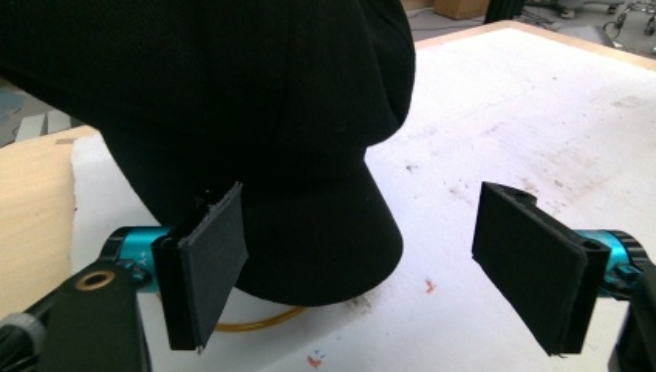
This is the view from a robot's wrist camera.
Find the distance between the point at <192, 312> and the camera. approx. 70 mm
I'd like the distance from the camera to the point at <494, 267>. approx. 95 mm
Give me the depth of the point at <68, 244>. approx. 299 mm
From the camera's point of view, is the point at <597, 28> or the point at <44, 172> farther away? the point at <597, 28>
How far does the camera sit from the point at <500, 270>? approx. 92 mm
